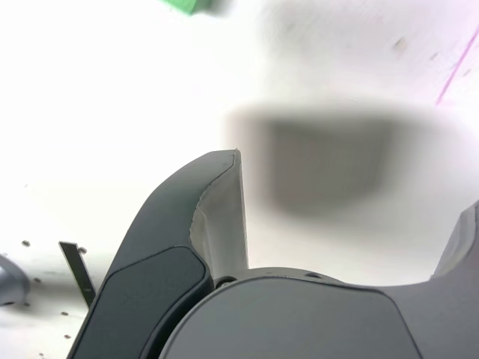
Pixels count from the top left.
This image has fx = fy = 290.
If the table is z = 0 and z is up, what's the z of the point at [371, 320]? 15.9 centimetres
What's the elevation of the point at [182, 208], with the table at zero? 12.7 centimetres
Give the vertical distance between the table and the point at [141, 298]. 15.5 centimetres
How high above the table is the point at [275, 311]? 15.8 centimetres
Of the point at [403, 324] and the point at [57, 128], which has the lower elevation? the point at [57, 128]
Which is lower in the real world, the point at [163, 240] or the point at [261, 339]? the point at [163, 240]
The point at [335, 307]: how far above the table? 15.7 centimetres
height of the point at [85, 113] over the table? 0.0 centimetres
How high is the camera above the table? 19.0 centimetres
